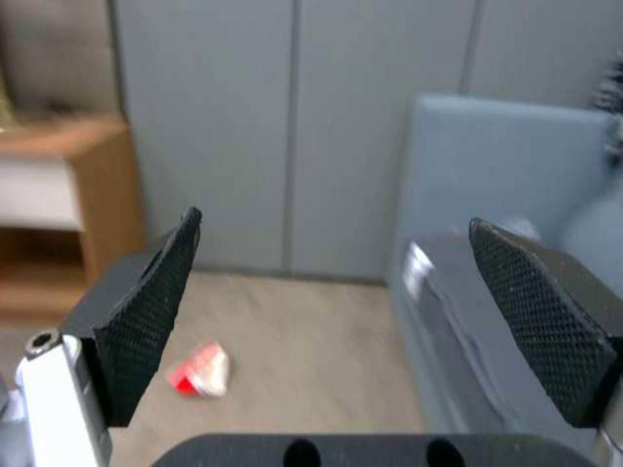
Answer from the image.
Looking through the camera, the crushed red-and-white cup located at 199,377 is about 31.5 inches away.
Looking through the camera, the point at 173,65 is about 39.3 inches away.
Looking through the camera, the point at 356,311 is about 43.2 inches away.
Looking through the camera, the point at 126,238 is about 41.5 inches away.
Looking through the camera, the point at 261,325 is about 39.7 inches away.
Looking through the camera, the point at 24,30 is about 37.6 inches away.
